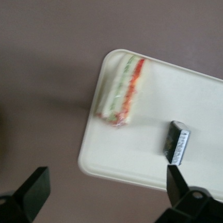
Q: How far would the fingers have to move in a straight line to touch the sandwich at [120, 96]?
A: approx. 20.1 centimetres
